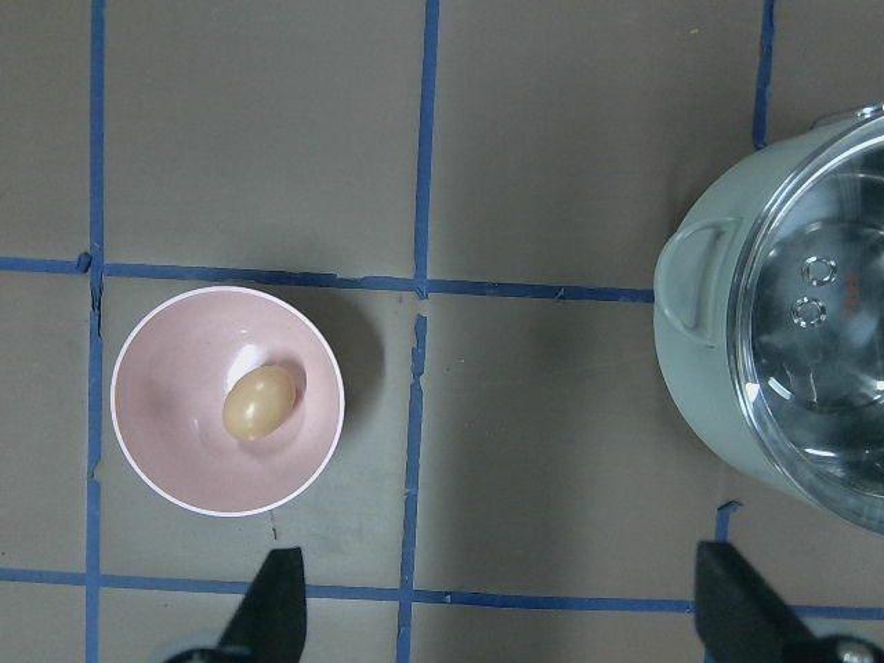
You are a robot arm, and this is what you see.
Q1. To slide the pink bowl at x=154, y=457 away from the centre of the photo, which side of it should I push, right or left? Answer in JSON.
A1. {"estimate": "right"}

Q2. Which side of the pink bowl at x=154, y=457 would you tap to send it toward the middle of the picture, left or right? Answer in JSON.
A2. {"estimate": "left"}

